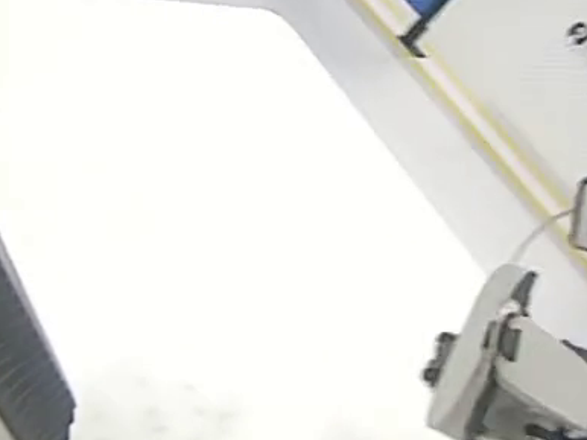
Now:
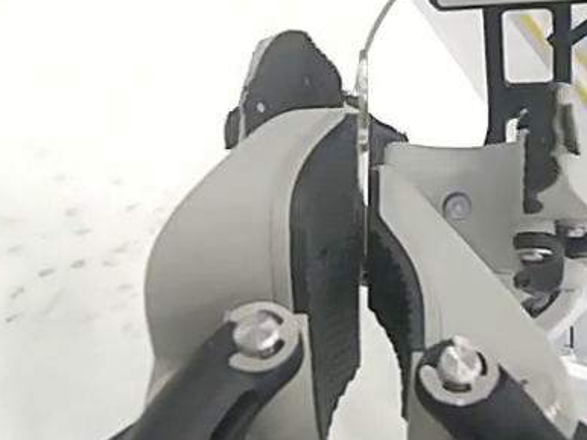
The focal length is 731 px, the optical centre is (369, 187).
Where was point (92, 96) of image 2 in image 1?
[173, 315]
